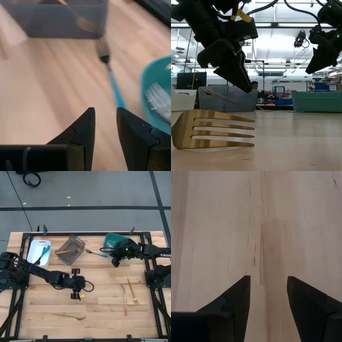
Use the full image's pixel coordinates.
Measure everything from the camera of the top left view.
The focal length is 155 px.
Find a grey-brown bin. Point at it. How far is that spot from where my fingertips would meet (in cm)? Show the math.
Where the fingertips would meet: pixel (108, 112), depth ≈ 10.9 cm
Grey-brown bin: pixel (54, 19), depth ≈ 27.8 cm
Ahead = object depth - fingertip depth = 27.8 - 10.9 = 16.9 cm
Right of the fingertips ≈ -8.1 cm
Down from the fingertips ≈ -14.0 cm
Distance = sqrt(ahead^2 + right^2 + down^2) = sqrt(16.9^2 + (-8.1)^2 + (-14.0)^2) = 23.4 cm
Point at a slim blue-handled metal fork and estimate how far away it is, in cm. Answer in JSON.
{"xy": [111, 75], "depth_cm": 27.1}
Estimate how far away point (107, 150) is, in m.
0.219
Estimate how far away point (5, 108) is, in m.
0.262
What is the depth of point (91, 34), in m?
0.306
